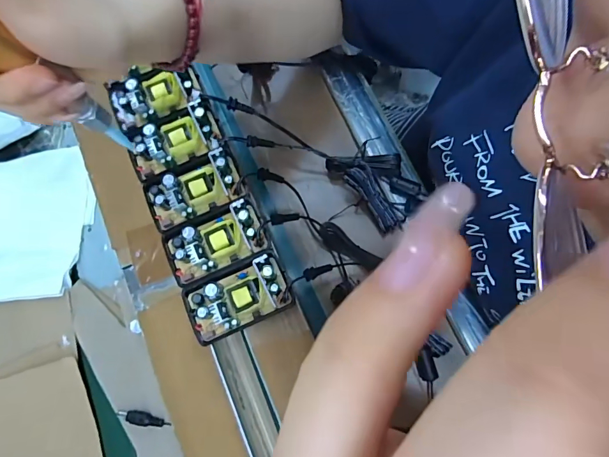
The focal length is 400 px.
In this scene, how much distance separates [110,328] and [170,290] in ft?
0.284

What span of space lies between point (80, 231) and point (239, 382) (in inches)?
8.46

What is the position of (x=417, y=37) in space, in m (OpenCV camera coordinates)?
(0.089, -0.150, 0.312)

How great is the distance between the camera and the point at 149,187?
33.7 centimetres

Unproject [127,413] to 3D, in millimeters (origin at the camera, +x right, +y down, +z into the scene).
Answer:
(-152, 159, 340)

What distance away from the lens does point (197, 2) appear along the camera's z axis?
22.4 centimetres

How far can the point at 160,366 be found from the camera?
1.025ft

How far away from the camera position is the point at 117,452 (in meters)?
0.343

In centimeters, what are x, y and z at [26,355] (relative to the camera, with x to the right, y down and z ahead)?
(-25.3, 11.6, 36.0)

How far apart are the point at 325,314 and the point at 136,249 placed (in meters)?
0.173

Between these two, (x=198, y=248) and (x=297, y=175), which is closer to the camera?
(x=198, y=248)

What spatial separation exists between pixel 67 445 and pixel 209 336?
0.545 feet

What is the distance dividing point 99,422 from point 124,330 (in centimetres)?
8.0

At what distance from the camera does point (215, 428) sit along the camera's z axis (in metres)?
0.307

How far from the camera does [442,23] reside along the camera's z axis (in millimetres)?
283

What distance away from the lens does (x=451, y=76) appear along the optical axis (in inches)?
11.85

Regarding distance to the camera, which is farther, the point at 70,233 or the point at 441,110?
the point at 70,233

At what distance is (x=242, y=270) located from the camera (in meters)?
0.321

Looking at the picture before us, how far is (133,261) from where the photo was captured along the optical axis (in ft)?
1.093

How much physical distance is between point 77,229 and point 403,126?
45.0 centimetres

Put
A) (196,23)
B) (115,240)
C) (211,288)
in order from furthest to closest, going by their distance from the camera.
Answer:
1. (115,240)
2. (211,288)
3. (196,23)

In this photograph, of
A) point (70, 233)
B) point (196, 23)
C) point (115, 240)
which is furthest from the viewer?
point (70, 233)

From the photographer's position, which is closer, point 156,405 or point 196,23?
point 196,23
